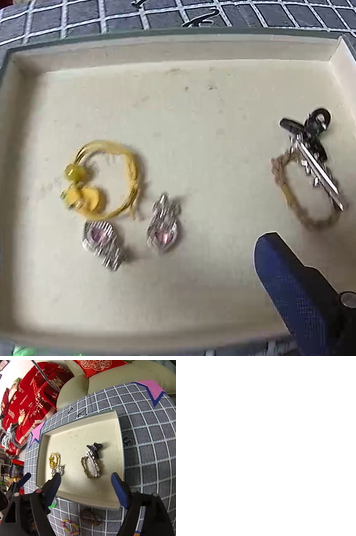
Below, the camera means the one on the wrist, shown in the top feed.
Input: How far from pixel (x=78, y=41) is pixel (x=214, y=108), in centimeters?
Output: 11.4 centimeters
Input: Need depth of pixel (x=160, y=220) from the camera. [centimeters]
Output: 18.5 centimeters
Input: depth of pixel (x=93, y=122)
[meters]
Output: 0.212 meters
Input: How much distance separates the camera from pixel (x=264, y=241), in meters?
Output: 0.108 meters
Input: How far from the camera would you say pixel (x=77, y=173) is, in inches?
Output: 7.3 inches
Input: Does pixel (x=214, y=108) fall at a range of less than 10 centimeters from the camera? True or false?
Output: false
